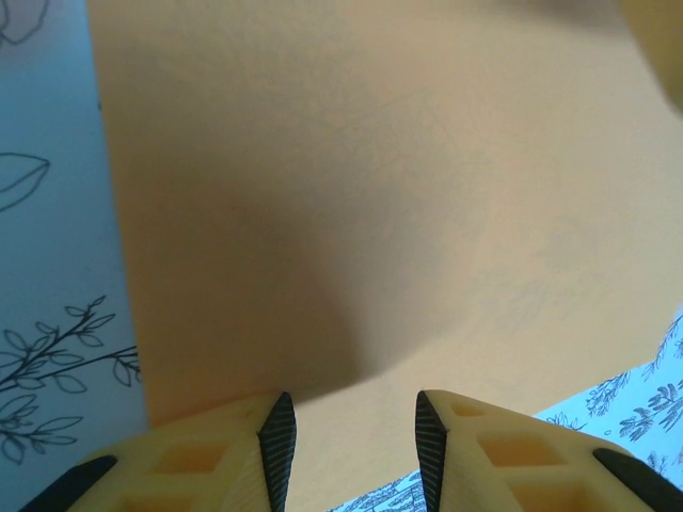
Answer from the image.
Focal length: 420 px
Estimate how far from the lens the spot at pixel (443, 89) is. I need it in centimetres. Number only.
9.2

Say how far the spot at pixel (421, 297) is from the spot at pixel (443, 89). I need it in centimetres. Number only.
4.9

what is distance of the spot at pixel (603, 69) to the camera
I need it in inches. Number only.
4.6

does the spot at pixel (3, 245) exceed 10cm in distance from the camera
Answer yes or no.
no

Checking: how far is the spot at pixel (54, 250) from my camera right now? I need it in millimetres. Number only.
65

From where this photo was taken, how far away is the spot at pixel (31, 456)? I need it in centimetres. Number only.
7.1

